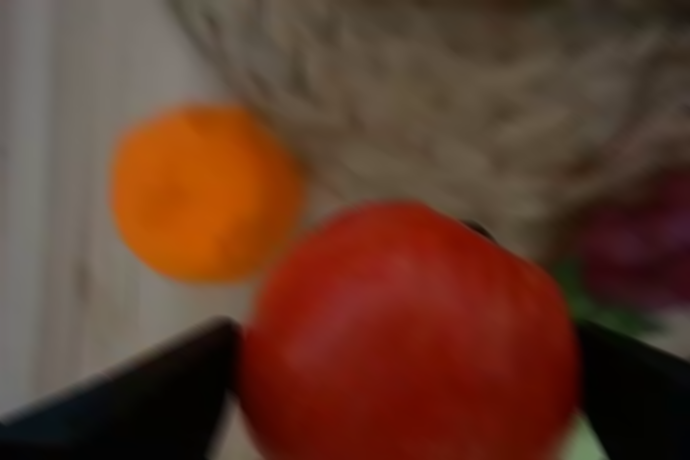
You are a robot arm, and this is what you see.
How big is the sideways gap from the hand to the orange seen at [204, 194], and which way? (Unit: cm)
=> left by 7 cm
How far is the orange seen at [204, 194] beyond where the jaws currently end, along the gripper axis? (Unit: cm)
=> 6 cm
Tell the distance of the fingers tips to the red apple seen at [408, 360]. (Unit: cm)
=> 3 cm
